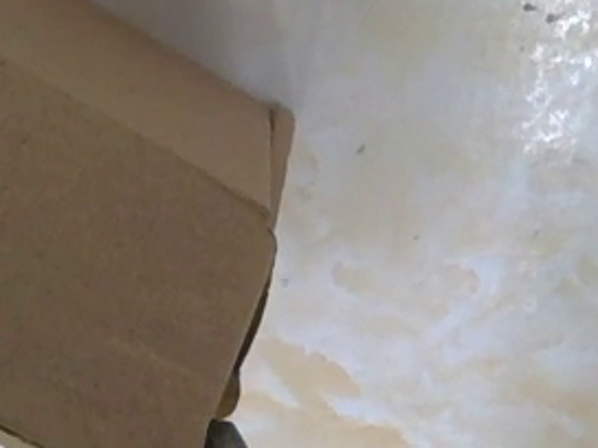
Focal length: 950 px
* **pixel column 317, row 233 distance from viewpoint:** 24 cm
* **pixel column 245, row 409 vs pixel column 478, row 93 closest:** pixel column 478, row 93
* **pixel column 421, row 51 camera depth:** 22 cm
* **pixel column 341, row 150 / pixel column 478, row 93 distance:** 3 cm
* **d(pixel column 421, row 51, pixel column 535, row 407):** 10 cm
